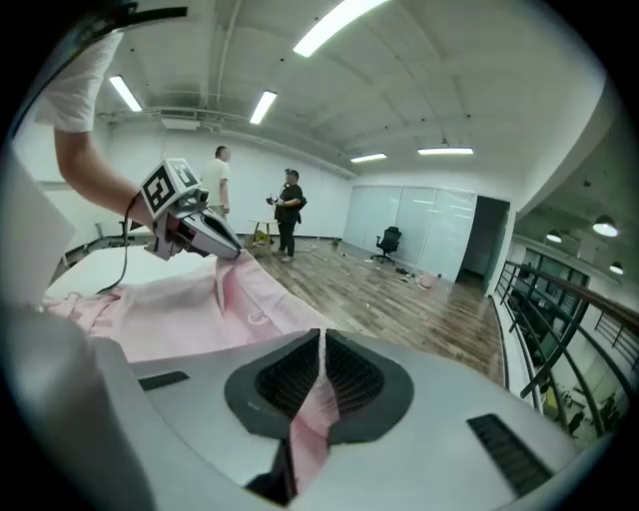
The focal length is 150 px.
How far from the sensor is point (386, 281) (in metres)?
2.63

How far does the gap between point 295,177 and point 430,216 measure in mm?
3883

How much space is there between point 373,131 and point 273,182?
3.47 m

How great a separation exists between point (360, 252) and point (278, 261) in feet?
9.84

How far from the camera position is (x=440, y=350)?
3.532 ft

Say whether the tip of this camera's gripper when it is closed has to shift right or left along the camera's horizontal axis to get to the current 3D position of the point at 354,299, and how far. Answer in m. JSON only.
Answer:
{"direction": "right", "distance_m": 0.429}

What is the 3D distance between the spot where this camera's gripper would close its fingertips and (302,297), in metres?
1.69

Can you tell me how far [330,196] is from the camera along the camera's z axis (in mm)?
5591

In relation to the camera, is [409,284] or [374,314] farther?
[409,284]

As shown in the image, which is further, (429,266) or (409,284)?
(429,266)

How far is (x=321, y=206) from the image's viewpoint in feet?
18.02

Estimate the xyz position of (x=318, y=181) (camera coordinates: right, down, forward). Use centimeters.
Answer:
(-14.1, -279.1, 511.3)

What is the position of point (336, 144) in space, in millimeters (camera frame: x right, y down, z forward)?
(547, -4135, 4696)

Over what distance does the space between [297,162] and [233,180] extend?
6.986ft

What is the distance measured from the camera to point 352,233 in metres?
6.03

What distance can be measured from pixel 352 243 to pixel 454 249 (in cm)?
361.4

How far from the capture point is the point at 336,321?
4.605 ft

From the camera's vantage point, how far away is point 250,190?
394.2 centimetres

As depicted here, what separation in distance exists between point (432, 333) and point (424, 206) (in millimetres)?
3977

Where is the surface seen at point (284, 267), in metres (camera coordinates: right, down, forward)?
(-0.644, 0.171, 2.520)

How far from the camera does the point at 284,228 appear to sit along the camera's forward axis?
272.2 cm

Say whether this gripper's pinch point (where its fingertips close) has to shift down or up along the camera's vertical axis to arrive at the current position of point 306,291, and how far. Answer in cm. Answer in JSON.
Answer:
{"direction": "down", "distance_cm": 37.8}

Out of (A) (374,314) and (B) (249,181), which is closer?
(A) (374,314)

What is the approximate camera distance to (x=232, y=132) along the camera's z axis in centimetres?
283.2

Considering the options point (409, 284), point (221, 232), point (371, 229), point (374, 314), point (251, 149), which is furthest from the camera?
point (371, 229)

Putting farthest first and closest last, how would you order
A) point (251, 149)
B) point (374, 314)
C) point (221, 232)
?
point (251, 149)
point (374, 314)
point (221, 232)

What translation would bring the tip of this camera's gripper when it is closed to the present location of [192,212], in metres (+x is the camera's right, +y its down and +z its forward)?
(-0.194, -0.124, 0.079)
